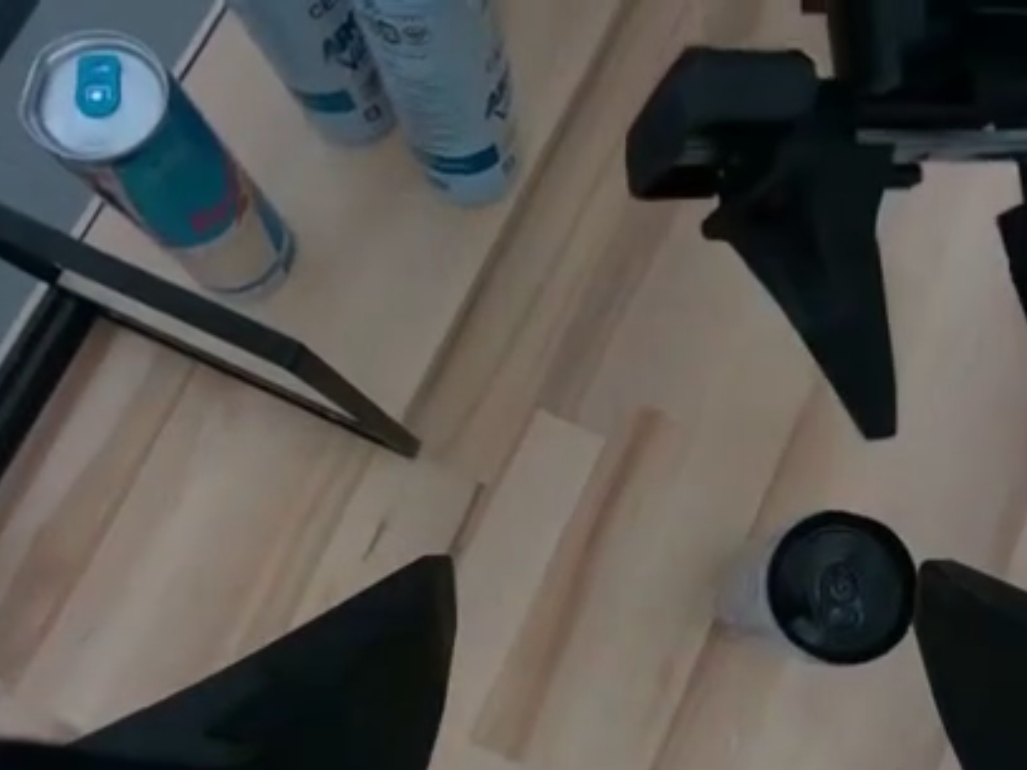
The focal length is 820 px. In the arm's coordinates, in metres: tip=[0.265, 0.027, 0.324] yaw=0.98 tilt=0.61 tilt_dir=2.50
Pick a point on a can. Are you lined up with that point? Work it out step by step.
Can: pixel (841, 586)
Where the gripper would land, going straight down: (630, 665)
Error right in the image ≈ 0.070 m
Error up in the image ≈ 0.024 m
Image right, in the arm's axes = (cos(yaw), sin(yaw)) = (cos(0.98), sin(0.98)) = (0.557, 0.830)
Image up, in the arm's axes = (-sin(yaw), cos(yaw)) = (-0.830, 0.557)
Move = error right · image right + error up · image up = 0.070 · (0.557, 0.830) + 0.024 · (-0.830, 0.557) = (0.019, 0.071) m
New position = tip + move = (0.265, 0.027) + (0.019, 0.071) = (0.284, 0.098) m
Distance to move = √(0.019² + 0.071²) = 0.073 m
Lined up (within 0.02 m)? 0.073 ≥ 0.02, so no
